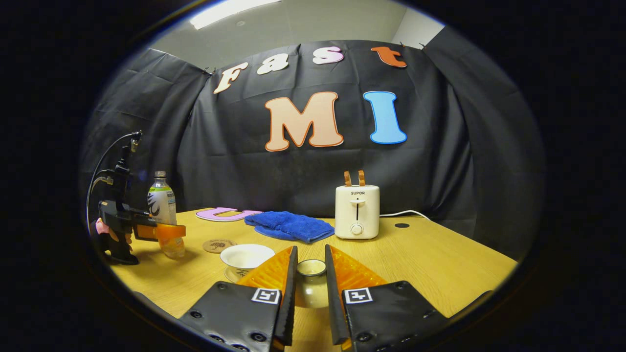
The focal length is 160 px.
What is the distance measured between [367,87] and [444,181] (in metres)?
0.65

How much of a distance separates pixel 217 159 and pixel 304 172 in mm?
608

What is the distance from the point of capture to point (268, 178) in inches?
31.41

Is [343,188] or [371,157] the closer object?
[343,188]

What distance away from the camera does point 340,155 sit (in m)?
0.69

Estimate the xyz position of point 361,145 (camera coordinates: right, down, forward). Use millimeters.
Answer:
(221, -173, 659)

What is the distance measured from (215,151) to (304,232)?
0.86 meters

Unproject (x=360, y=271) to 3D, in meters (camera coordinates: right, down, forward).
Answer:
(0.035, 0.076, 0.091)

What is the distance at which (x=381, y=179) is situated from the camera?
63.6 cm

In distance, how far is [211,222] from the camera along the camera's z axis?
0.55 m

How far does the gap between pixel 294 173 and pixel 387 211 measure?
0.49 metres

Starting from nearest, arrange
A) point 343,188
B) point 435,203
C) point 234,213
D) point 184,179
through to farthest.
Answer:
1. point 343,188
2. point 435,203
3. point 234,213
4. point 184,179

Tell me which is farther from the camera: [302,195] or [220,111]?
[220,111]

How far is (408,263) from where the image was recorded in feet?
0.76

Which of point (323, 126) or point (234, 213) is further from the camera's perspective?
point (234, 213)

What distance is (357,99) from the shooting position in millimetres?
645

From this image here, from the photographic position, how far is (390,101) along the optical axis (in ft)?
1.98

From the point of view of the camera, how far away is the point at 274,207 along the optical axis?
812 mm

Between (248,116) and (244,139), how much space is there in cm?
16.6

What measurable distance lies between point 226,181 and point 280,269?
0.93 m

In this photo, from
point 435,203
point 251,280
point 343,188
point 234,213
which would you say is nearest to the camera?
point 251,280

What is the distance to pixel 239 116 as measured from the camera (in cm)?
82.3

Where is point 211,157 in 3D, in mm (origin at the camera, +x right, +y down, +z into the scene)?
(-691, -172, 892)
